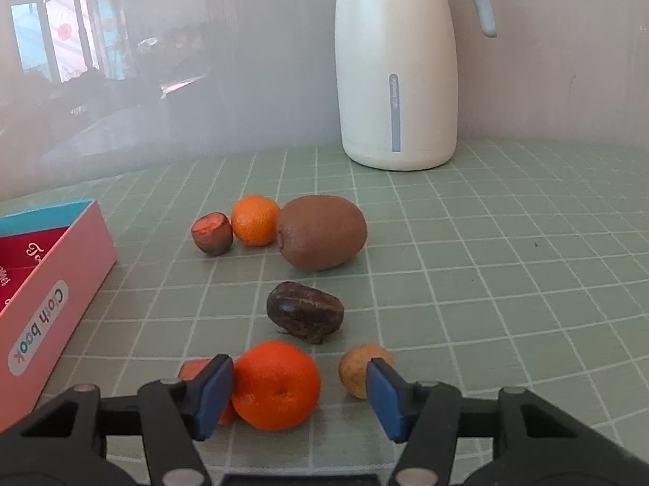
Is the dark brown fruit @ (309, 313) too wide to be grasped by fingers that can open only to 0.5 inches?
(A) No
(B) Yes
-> B
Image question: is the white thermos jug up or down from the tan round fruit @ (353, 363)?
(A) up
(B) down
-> A
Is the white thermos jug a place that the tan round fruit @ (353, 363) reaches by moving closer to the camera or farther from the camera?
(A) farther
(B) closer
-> A
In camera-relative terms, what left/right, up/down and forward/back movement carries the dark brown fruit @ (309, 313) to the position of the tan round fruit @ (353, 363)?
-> Right by 0.7 inches, then down by 0.8 inches, then back by 1.1 inches
